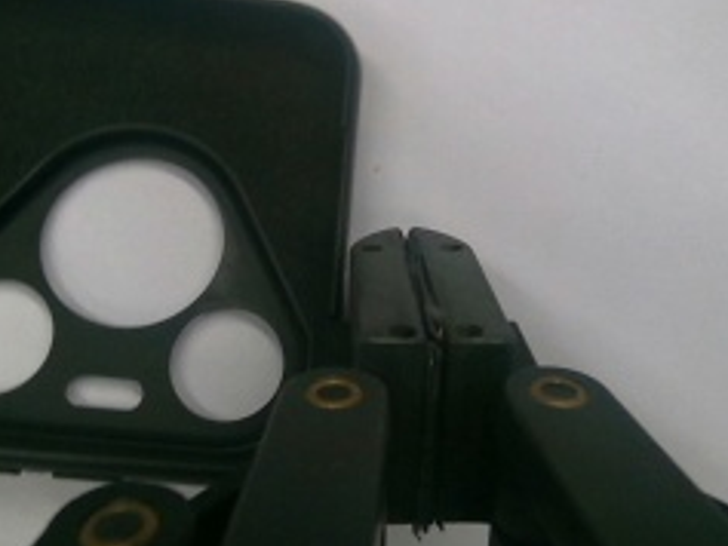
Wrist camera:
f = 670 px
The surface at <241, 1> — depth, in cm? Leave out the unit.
10.8
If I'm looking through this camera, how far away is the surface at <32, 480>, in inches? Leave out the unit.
3.9
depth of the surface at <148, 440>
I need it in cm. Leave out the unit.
9.3
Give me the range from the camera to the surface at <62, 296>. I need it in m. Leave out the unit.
0.107
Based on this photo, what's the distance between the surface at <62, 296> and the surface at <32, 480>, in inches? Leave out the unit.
1.1
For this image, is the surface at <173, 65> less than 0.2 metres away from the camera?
Yes
